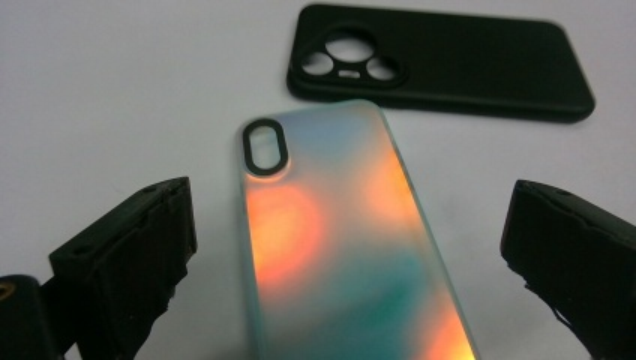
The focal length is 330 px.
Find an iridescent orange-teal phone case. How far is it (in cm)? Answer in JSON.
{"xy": [351, 297], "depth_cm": 12.0}
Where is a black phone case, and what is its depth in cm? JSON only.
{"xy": [482, 65], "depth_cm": 18.0}
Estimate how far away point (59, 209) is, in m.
0.15
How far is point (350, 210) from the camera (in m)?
0.14
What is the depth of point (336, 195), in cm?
14.0
